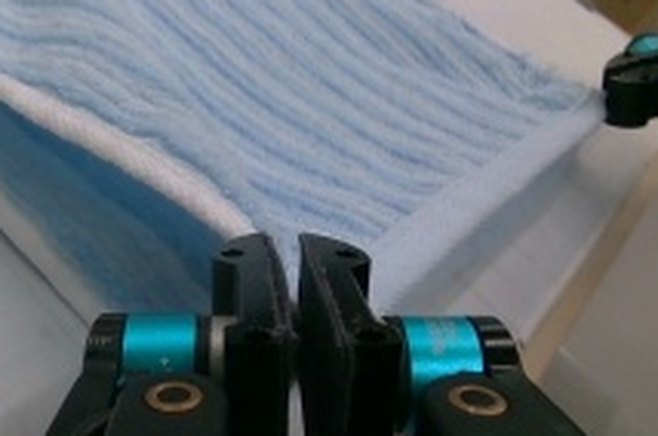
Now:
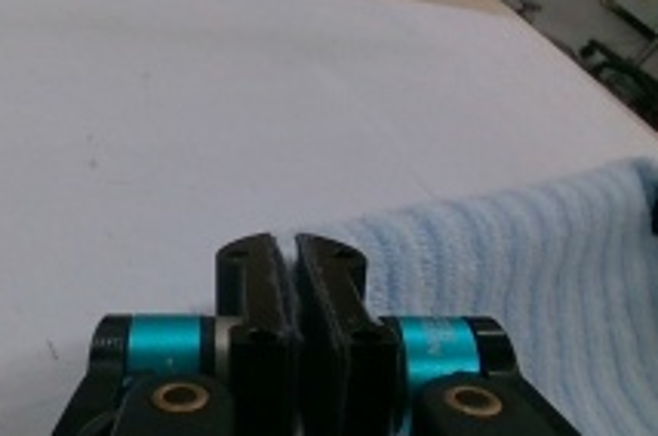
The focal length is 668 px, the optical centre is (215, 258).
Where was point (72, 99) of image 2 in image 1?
out of view
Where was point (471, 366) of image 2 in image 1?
on the gripper
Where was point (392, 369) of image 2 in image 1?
on the gripper
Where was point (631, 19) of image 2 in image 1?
out of view
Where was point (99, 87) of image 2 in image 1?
out of view
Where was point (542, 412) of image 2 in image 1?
on the gripper
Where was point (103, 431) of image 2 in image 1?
on the gripper
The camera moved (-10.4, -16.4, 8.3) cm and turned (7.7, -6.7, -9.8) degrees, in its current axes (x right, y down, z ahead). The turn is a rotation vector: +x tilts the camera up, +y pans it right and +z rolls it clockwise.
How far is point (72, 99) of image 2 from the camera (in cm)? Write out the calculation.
Same point in image 1: out of view, so can't triangulate
Estimated depth ≈ 22.1 cm
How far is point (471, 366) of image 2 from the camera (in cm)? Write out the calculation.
Same point in image 1: it moves with the camera, so can't triangulate
Estimated depth ≈ 7.5 cm
